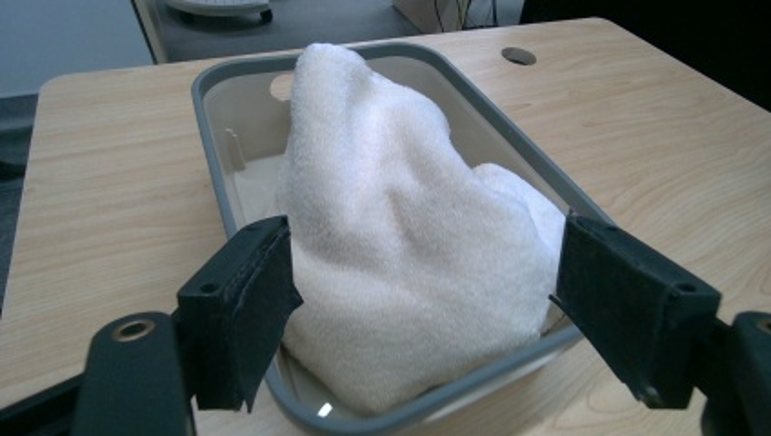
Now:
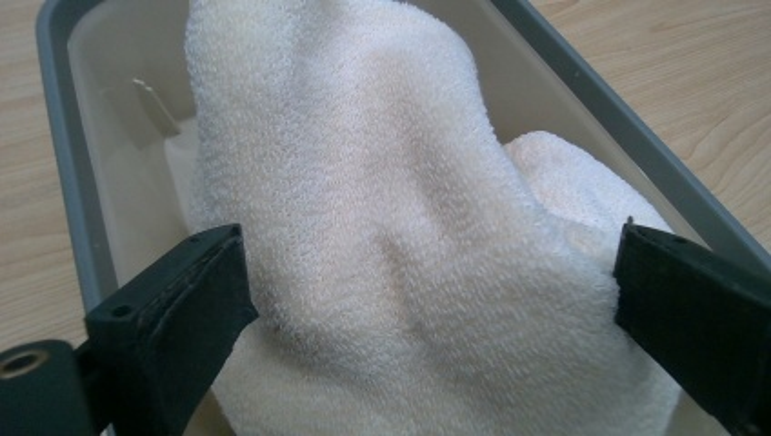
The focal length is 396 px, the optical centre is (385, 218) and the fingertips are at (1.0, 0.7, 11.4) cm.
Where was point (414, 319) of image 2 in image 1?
[405, 228]
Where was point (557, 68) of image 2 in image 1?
[499, 127]
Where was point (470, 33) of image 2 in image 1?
[444, 106]
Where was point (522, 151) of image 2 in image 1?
[478, 171]
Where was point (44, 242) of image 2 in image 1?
[145, 231]
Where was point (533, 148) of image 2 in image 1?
[483, 170]
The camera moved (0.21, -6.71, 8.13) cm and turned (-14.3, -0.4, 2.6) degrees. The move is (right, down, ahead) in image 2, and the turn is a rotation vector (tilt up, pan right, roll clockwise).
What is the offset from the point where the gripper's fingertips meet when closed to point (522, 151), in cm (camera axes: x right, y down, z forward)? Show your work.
Same point in image 1: (478, 171)
Lens distortion: small
Without the rotation = (478, 171) rotated by (14.3, 0.4, -2.6) degrees = (482, 61)
Disparity in y = 61 - 151 = -90 px
Pixels from centre = 61 - 218 = -157 px
Depth = (focal length × move down - pixels from centre × move ahead) / disparity = (396 × (-6.71) - (-157) × 8.13) / (-90) = (-2657.16 - (-1276.41)) / (-90) = -1380.75 / (-90) = 15.3 cm
Right of the camera = (x - centre x) × depth / focal length = (522 - 385) × 15.3 / 396 = 5.3 cm
Down from the camera = (y - centre y) × depth / focal length = (151 - 218) × 15.3 / 396 = -2.6 cm
From the fingertips = (right, down, depth) - fingertips = (5.3, -2.6, 15.3) - (1.0, 0.7, 11.4) = (4.3, -3.3, 3.9) cm
If I closed now, would that point be between the fingertips? no
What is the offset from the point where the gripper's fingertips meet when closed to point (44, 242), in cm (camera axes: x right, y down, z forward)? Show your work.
Same point in image 1: (145, 231)
Lens distortion: small
Without the rotation = (145, 231) rotated by (14.3, 0.4, -2.6) degrees = (143, 142)
Disparity in y = 142 - 242 = -100 px
Pixels from centre = 142 - 218 = -76 px
Depth = (focal length × move down - pixels from centre × move ahead) / disparity = (396 × (-6.71) - (-76) × 8.13) / (-100) = (-2657.16 - (-617.88)) / (-100) = -2039.28 / (-100) = 20.4 cm
Right of the camera ≈ -17.8 cm
Down from the camera ≈ 1.3 cm
From the fingertips = (right, down, depth) - fingertips = (-17.8, 1.3, 20.4) - (1.0, 0.7, 11.4) = (-18.8, 0.6, 9.0) cm
If I closed now, would that point be between the fingertips? no
